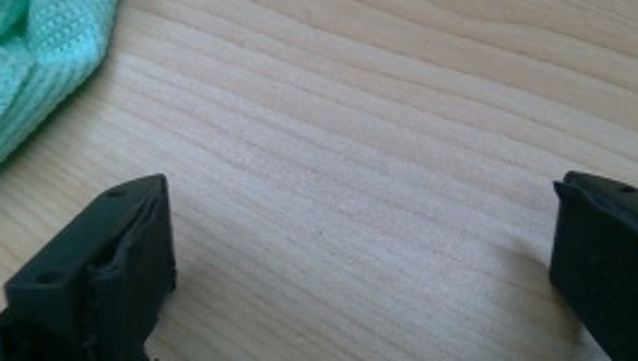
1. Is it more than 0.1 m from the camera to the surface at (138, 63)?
Yes
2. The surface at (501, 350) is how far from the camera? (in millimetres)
The depth is 100 mm.
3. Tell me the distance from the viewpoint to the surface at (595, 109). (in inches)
Maybe 5.0 in.
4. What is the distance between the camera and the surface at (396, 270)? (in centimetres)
It's about 10.7 cm away.
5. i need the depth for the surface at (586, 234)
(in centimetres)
Approximately 8.1 cm.
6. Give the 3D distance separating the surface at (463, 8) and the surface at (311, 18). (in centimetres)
Roughly 4.1 cm in a straight line.
